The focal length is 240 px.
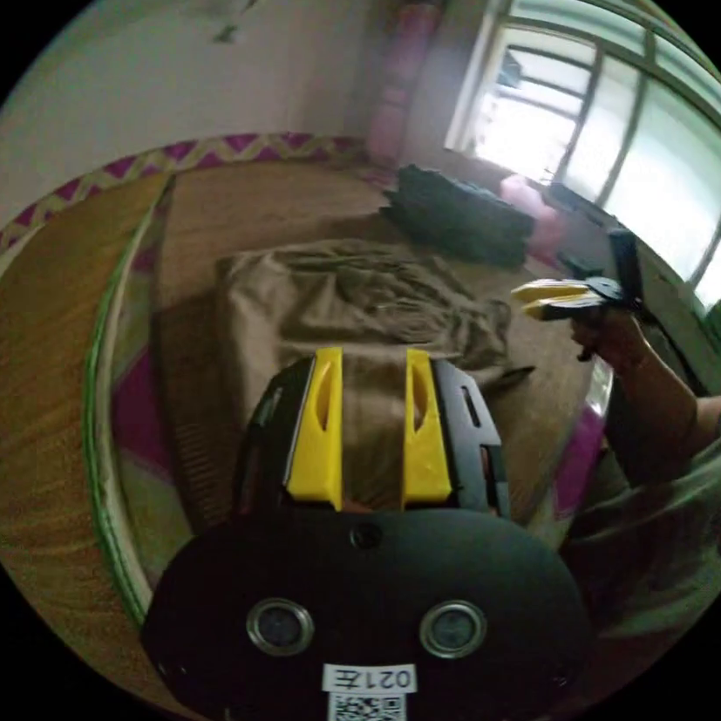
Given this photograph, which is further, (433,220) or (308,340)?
(433,220)

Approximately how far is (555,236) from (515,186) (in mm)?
285

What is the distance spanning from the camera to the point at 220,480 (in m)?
0.181

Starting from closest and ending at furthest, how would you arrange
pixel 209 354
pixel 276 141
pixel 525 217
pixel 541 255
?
1. pixel 209 354
2. pixel 525 217
3. pixel 541 255
4. pixel 276 141

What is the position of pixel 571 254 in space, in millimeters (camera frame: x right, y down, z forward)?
(1087, -542, 891)

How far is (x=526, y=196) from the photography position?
707 mm

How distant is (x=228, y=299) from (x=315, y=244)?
23.8cm

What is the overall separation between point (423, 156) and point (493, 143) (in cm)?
50.5

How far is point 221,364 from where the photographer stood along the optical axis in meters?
0.259

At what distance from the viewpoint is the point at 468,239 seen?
553 millimetres

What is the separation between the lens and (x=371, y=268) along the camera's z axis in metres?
0.435

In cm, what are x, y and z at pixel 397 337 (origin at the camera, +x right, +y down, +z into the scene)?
(5.2, -3.1, 33.3)

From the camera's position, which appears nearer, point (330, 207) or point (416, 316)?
point (416, 316)

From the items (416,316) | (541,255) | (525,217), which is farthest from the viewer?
(541,255)

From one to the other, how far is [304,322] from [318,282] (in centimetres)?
9.0

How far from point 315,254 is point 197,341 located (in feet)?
0.892

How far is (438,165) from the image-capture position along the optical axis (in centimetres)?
129.6

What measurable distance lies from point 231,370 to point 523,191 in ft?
3.794

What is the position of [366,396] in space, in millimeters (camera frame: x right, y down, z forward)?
(7, 38, 261)

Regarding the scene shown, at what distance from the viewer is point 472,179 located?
120.2cm

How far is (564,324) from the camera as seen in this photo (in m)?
0.501

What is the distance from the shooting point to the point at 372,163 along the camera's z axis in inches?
59.77

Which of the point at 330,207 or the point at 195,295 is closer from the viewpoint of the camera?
the point at 195,295
